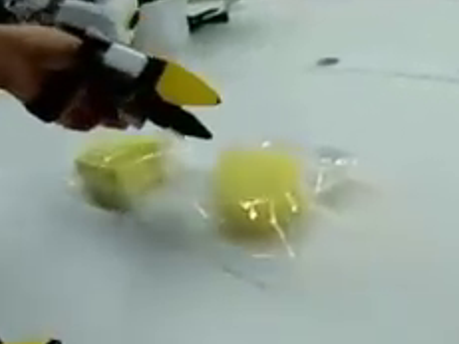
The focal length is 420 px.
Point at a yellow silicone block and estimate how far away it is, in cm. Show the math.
Pixel: (261, 191)
Opposite edges: (213, 193), (306, 193)
Size in pixels = 306 - 213 = 93 px
Actual size ≈ 7.8 cm
Depth = focal length · actual size / size in pixels = 420 · 7.8 / 93 = 35.2 cm
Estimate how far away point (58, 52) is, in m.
0.314
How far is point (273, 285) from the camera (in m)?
0.299
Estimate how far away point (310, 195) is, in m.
0.383
